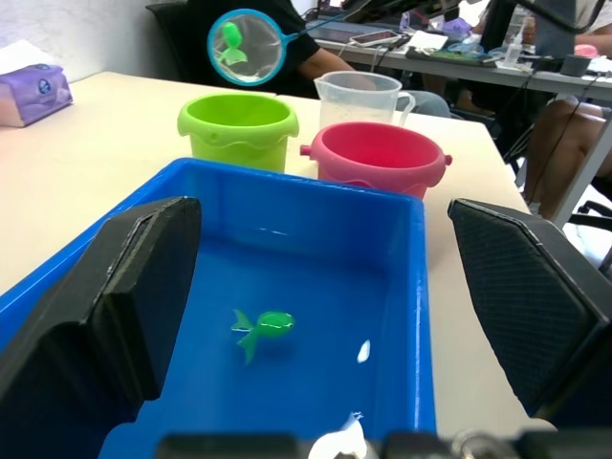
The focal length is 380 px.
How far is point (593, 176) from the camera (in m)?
1.16
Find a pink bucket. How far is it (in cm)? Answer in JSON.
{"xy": [383, 157], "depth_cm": 37.4}
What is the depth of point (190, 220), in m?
0.09
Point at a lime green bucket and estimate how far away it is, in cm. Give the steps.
Pixel: (241, 128)
Opposite edges: (179, 117), (287, 137)
Size in pixels = √((287 − 179)² + (137 − 117)²) = 110 px
True size ≈ 10.1 cm
Distance from the camera = focal length × true size / size in pixels = 380 × 10.1 / 110 = 34.9 cm
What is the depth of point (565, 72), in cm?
103.3
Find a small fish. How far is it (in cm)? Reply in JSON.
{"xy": [273, 324], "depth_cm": 23.2}
